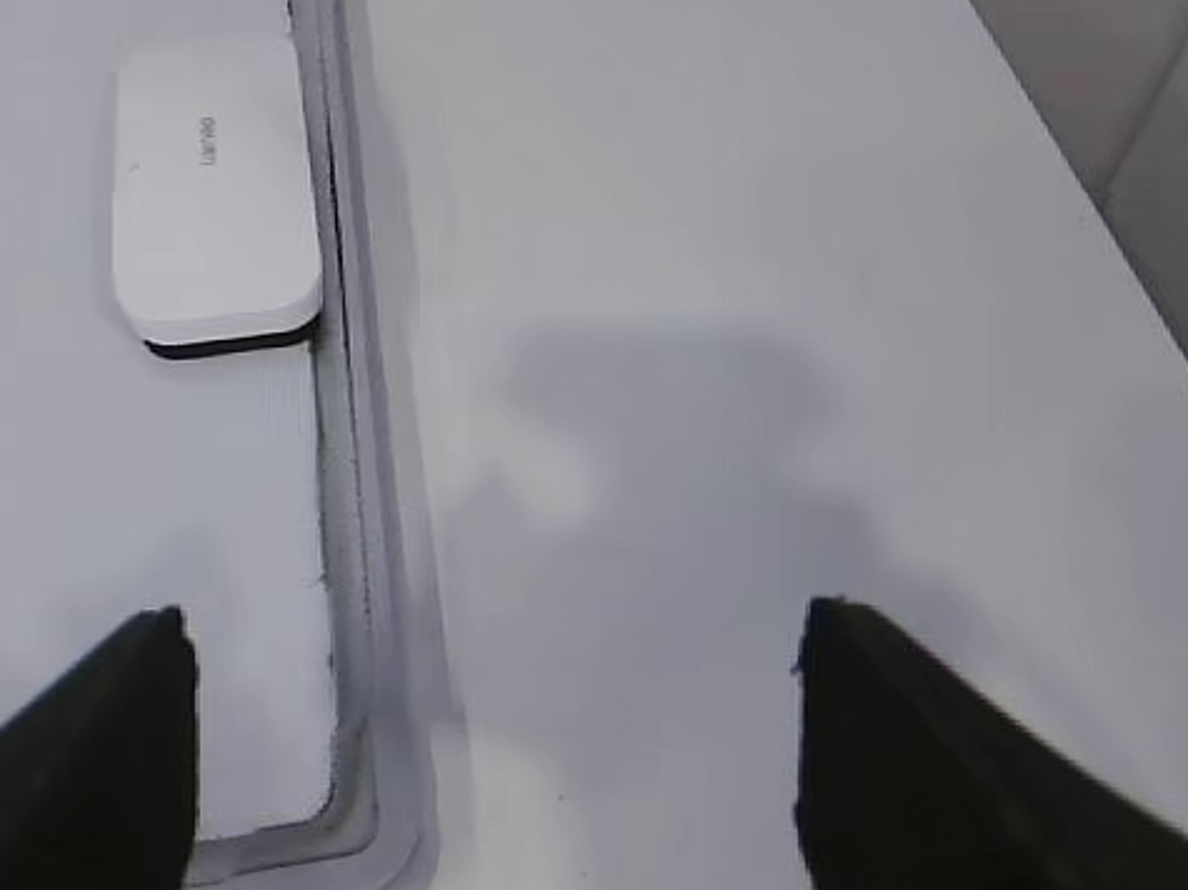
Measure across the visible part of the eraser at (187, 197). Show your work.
Real span ≈ 6.0 cm
Opposite edges: (114, 205), (310, 184)
Span in pixels = √((310 - 114)² + (205 - 184)²) = 197 px
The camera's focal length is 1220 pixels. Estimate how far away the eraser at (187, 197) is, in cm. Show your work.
Distance = focal length · real span / span in pixels = 1220 · 6.0 / 197 = 37.2 cm
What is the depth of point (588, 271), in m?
0.420
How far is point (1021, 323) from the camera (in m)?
0.409
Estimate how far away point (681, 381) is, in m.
0.393
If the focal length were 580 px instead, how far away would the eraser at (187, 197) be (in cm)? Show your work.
Distance = focal length · real span / span in pixels = 580 · 6.0 / 197 = 17.7 cm
